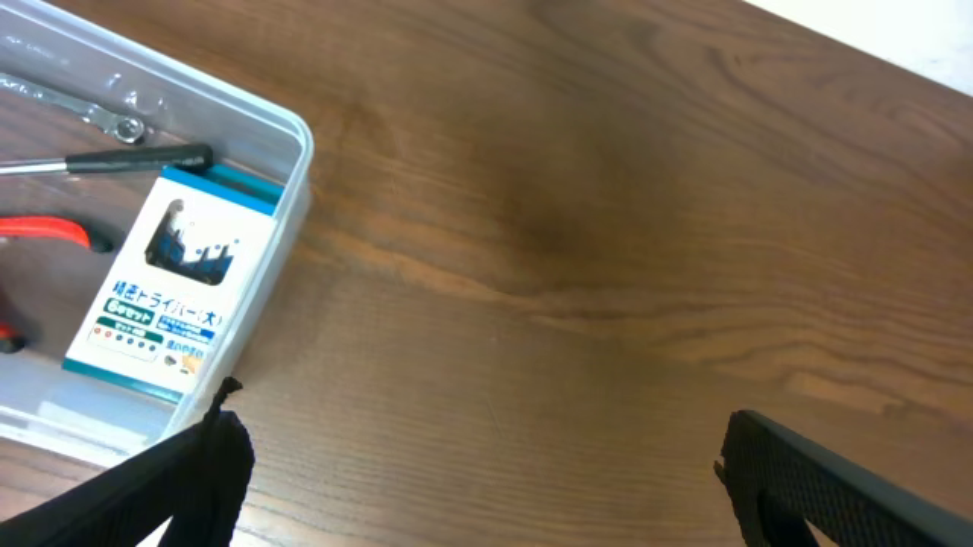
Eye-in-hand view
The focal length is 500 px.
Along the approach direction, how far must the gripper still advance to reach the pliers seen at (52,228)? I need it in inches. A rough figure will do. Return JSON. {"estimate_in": 8}
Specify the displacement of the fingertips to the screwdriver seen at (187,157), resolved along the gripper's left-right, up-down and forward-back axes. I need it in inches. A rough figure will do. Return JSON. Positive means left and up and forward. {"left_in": 8, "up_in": 0, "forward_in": 10}
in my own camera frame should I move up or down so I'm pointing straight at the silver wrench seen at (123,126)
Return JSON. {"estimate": "up"}
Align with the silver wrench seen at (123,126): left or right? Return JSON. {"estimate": "left"}
